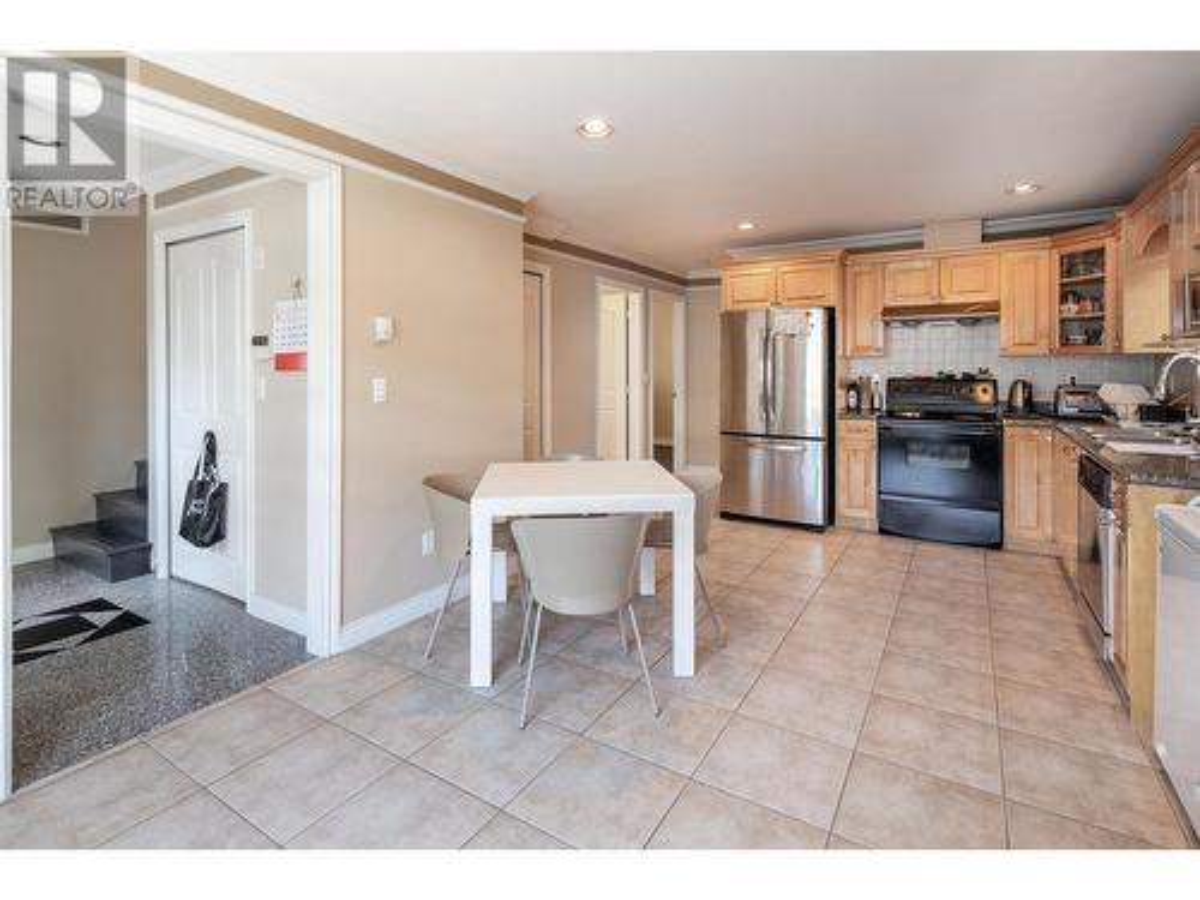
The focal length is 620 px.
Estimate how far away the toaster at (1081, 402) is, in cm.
418.4
